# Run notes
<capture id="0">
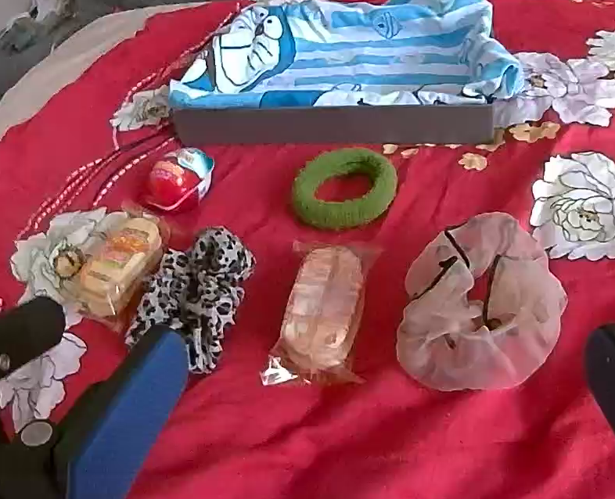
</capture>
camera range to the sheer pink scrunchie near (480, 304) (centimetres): 22
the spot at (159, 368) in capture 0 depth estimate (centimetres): 11
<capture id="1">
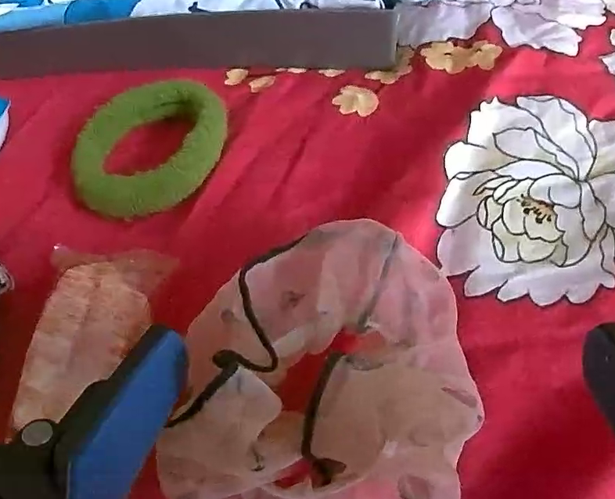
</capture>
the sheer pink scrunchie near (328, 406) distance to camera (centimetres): 11
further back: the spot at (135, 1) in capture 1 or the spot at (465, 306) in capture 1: spot at (135, 1) in capture 1
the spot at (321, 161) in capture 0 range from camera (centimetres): 36
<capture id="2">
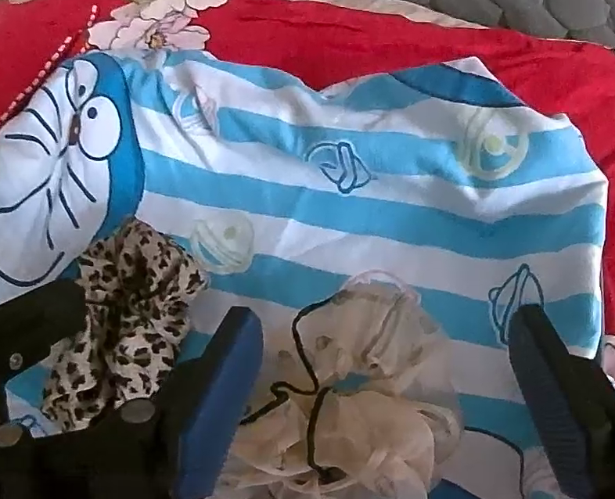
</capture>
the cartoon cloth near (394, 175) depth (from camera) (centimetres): 22
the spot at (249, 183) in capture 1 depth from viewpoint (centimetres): 21
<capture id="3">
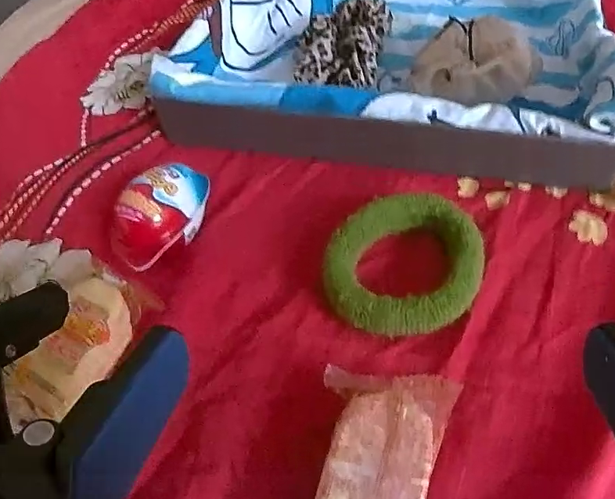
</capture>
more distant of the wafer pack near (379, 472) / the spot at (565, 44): spot at (565, 44)
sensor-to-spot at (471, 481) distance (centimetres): 17
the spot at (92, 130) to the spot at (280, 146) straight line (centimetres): 16
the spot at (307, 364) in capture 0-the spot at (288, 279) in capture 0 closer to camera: spot at (307, 364) in capture 0
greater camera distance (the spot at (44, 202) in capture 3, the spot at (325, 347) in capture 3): spot at (44, 202) in capture 3
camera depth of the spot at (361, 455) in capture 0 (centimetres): 22
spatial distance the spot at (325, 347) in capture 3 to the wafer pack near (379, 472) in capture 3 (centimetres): 7
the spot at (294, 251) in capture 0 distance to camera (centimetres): 31
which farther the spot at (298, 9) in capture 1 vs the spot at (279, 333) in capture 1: spot at (298, 9) in capture 1
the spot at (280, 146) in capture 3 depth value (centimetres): 30
